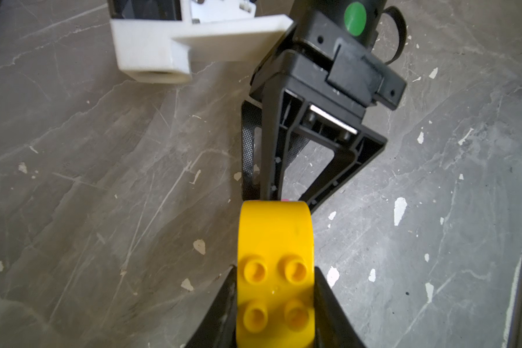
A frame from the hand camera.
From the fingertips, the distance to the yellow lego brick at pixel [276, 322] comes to 2.1 centimetres.
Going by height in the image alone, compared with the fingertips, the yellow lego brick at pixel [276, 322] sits lower.
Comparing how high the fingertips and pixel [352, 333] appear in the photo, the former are higher.
